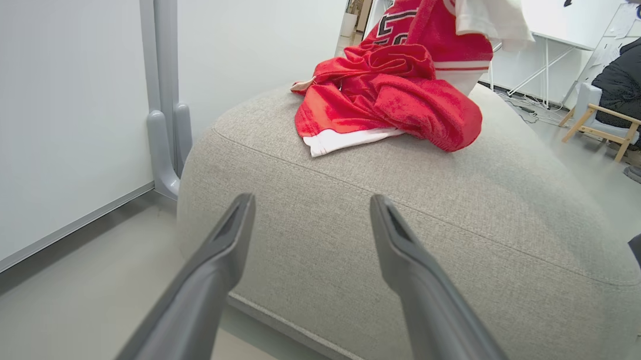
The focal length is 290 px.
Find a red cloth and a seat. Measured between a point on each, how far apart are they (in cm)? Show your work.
Red cloth: at (378, 97), depth ≈ 33.3 cm
Seat: at (623, 135), depth ≈ 199.8 cm
Offset across the image ≈ 225.5 cm
Depth offset = 199.8 - 33.3 = 166.5 cm
Distance = √(offset across the image² + depth offset²) = √(225.5² + 166.5²) = 280.3 cm
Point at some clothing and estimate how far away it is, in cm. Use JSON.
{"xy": [623, 78], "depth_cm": 196.8}
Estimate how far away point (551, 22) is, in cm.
286.2
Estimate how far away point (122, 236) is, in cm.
58.5
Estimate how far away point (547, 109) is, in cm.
307.1
